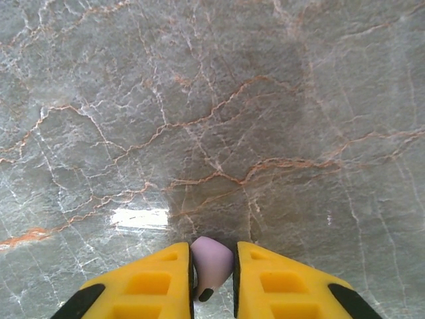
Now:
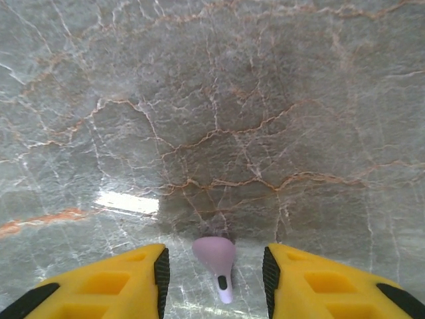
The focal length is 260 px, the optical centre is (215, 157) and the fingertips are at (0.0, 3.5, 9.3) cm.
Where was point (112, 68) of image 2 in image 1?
[48, 73]
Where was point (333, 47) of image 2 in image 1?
[275, 13]
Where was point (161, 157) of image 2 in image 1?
[114, 162]
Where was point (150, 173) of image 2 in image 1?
[106, 180]
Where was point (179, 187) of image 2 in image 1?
[138, 192]
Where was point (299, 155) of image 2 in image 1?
[260, 141]
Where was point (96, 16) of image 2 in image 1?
[22, 19]
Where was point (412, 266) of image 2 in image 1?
[411, 254]
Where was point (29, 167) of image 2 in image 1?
out of view
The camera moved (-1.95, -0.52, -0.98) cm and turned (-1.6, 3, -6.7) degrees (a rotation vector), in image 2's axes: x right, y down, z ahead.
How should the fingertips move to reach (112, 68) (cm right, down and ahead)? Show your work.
Same point in image 1: (48, 73)
Lens distortion: small
Without the rotation = (48, 73) rotated by (1.6, -3, 6.7) degrees = (38, 41)
Parallax in x = 38 - 112 = -74 px
Pixels from centre = 38 - 215 = -177 px
Depth = (focal length * move right - pixels from centre * move ahead) / parallax = (260 * (-1.95) - (-177) * (-0.98)) / (-74) = (-507 - 173.46) / (-74) = -680.46 / (-74) = 9.2 cm
Right of the camera = (x - centre x) * depth / focal length = (112 - 215) * 9.2 / 260 = -3.6 cm
Down from the camera = (y - centre y) * depth / focal length = (68 - 157) * 9.2 / 260 = -3.1 cm
Offset = (right, down, depth) - fingertips = (-3.6, -3.1, 9.2) - (0.0, 3.5, 9.3) = (-3.6, -6.6, -0.1) cm
Between the fingers? no
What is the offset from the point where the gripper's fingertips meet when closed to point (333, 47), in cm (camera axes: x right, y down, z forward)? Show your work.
Same point in image 1: (275, 13)
Lens distortion: small
Without the rotation = (275, 13) rotated by (1.6, -3, 6.7) degrees = (278, 13)
Parallax in x = 278 - 333 = -55 px
Pixels from centre = 278 - 215 = 63 px
Depth = (focal length * move right - pixels from centre * move ahead) / parallax = (260 * (-1.95) - 63 * (-0.98)) / (-55) = (-507 - (-61.74)) / (-55) = -445.26 / (-55) = 8.1 cm
Right of the camera = (x - centre x) * depth / focal length = (333 - 215) * 8.1 / 260 = 3.7 cm
Down from the camera = (y - centre y) * depth / focal length = (47 - 157) * 8.1 / 260 = -3.4 cm
Offset = (right, down, depth) - fingertips = (3.7, -3.4, 8.1) - (0.0, 3.5, 9.3) = (3.7, -6.9, -1.2) cm
Between the fingers? no
